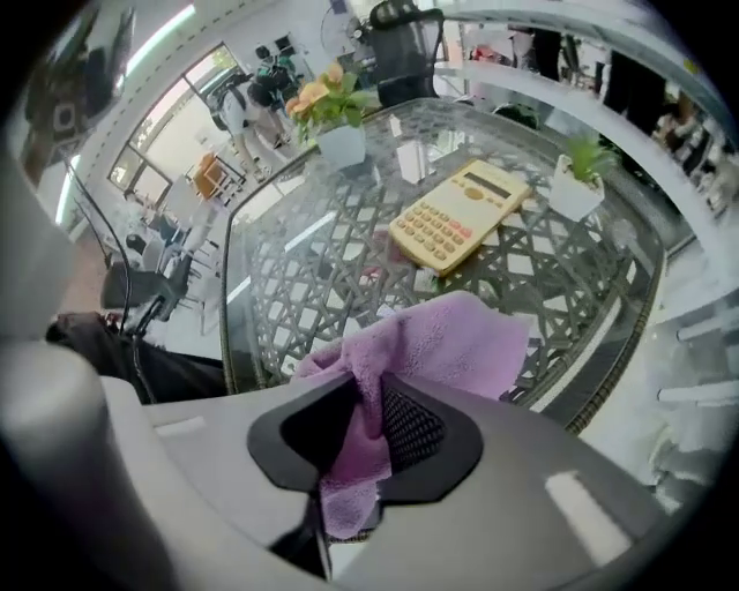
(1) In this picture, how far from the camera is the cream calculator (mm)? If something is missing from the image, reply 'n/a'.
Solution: Roughly 149 mm.
